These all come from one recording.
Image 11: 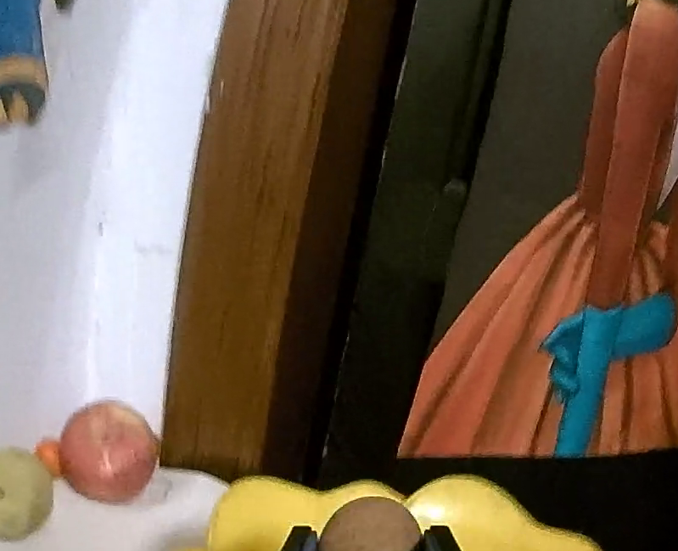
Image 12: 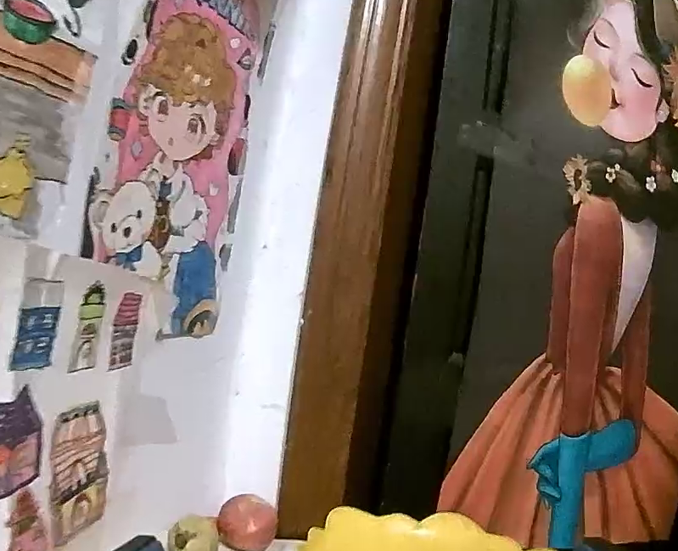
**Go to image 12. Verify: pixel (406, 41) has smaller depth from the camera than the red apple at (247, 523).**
No.

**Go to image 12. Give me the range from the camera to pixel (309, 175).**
75.1 centimeters.

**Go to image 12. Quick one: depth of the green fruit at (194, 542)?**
57.5 centimeters.

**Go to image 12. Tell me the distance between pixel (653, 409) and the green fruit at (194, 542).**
91.1 centimeters.

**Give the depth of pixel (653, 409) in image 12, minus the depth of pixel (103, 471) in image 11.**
72.5 centimeters.

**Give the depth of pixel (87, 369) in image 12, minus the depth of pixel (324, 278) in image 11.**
-10.9 centimeters.

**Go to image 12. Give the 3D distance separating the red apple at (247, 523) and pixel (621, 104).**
96.6 centimeters.

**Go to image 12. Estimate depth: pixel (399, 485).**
92.4 centimeters.

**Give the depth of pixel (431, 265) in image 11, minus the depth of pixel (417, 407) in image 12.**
-26.8 centimeters.

